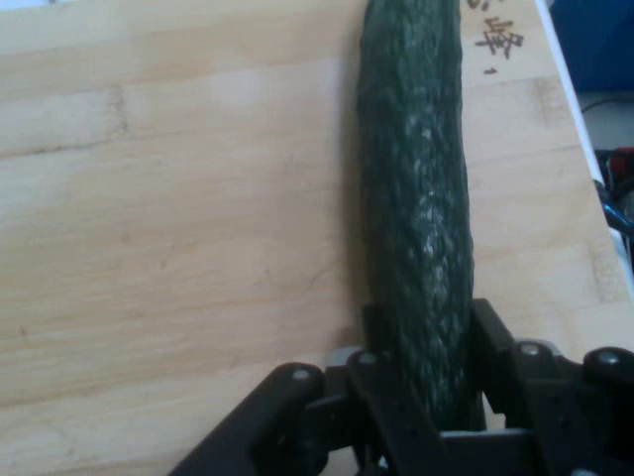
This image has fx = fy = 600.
- Depth order question: does the cucumber seen at (416, 218) come after the spot at pixel (31, 128) going away from the camera?
= Nope.
- What's the distance to the spot at pixel (153, 48) from the camera position in cm?
= 25.1
- please estimate depth for the spot at pixel (90, 112)
Give it in cm.
= 24.2
- How far away does the spot at pixel (126, 255) sit from the point where this was shot in cm?
= 22.5
- the depth at the spot at pixel (58, 43) in cm?
= 25.1
